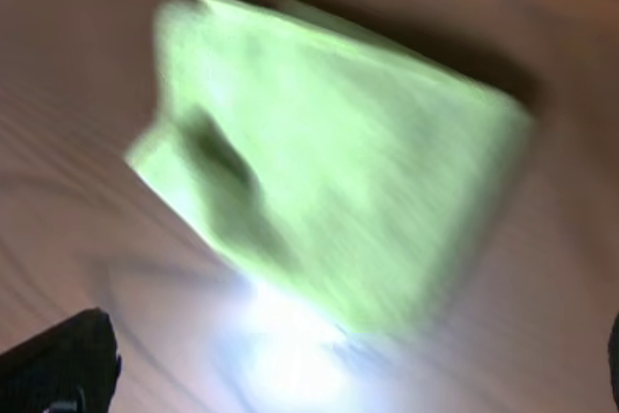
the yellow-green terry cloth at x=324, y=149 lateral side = Left
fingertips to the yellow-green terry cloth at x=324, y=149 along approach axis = 12 centimetres
